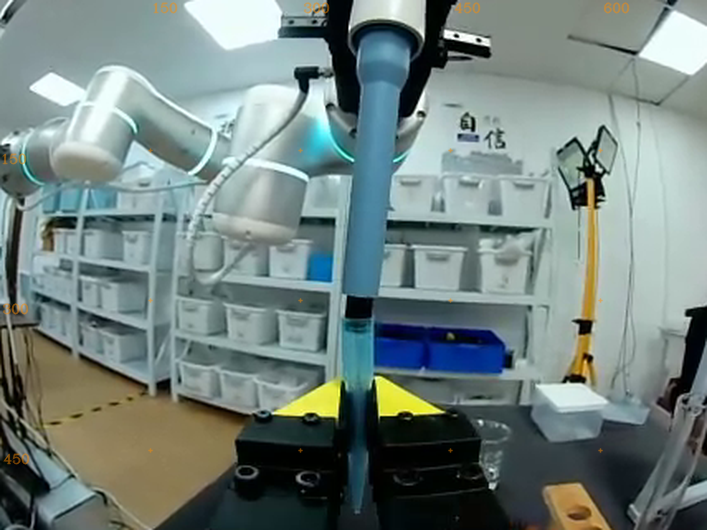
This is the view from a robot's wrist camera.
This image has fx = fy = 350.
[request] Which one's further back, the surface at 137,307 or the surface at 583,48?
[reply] The surface at 137,307
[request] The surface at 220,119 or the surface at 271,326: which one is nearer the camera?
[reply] The surface at 271,326
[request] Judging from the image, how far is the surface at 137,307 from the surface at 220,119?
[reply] 181cm
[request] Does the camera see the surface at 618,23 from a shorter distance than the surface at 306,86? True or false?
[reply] False
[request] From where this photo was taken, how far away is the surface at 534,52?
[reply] 188cm
